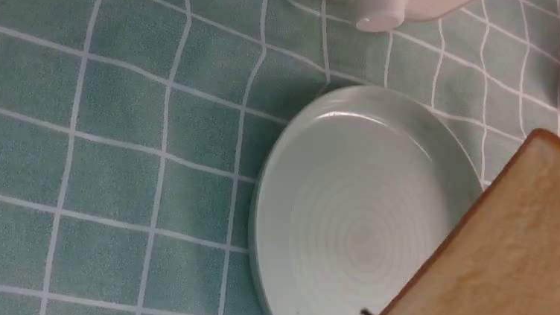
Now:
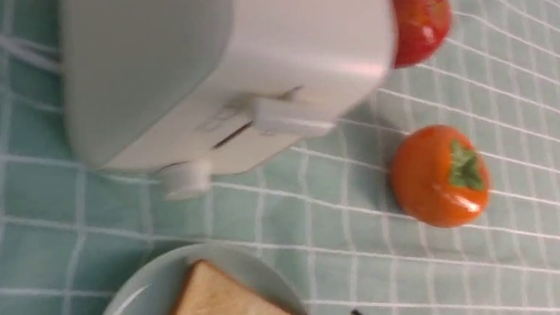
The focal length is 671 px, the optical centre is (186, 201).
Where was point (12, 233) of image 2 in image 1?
[199, 32]
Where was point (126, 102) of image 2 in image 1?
out of view
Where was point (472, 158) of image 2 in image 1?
out of view
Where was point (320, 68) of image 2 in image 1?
out of view
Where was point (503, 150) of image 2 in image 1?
out of view
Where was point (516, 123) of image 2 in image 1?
out of view
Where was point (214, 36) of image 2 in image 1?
out of view
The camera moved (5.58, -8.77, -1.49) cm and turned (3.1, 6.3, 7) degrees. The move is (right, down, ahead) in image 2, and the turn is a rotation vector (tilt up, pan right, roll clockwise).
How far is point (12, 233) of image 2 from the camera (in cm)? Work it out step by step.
In image 1: (199, 32)
Lens distortion: small
Corrected for the turn = (199, 32) rotated by (-3.1, -6.3, -7) degrees = (107, 73)
Parallax in y = 73 − 233 = -160 px
Pixels from centre = 73 − 201 = -128 px
Depth = (focal length × move down − pixels from centre × move ahead) / parallax = (671 × (-8.77) − (-128) × (-1.49)) / (-160) = (-5884.67 − 190.72) / (-160) = -6075.39 / (-160) = 38.0 cm
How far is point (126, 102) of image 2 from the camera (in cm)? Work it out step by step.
In image 1: out of view, so can't triangulate
Depth ≈ 34.1 cm
